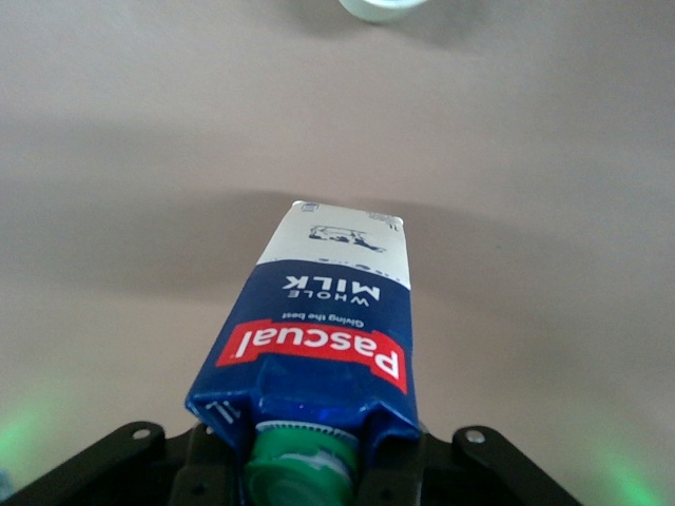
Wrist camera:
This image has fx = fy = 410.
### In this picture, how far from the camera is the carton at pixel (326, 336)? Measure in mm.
120 millimeters, roughly.

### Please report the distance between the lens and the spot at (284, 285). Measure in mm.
It's 147 millimeters away.

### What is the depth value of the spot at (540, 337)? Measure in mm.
424 millimeters or so.

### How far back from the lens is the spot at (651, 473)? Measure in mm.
It's roughly 496 millimeters from the lens.

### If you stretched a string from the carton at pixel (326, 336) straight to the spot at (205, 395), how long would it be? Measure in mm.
Roughly 37 millimeters in a straight line.

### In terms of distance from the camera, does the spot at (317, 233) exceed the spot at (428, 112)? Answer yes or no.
No.

